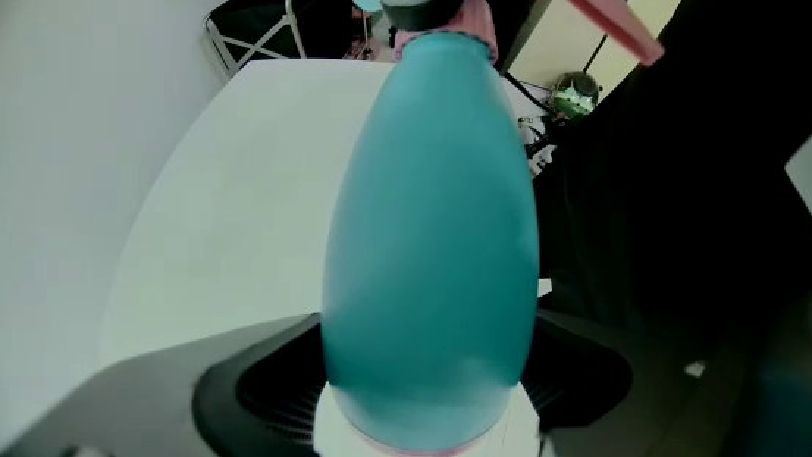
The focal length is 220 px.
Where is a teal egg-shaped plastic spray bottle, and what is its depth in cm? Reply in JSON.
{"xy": [430, 259], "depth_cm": 6.6}
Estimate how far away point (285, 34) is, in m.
0.67
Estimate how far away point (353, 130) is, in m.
0.32
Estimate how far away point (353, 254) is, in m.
0.07
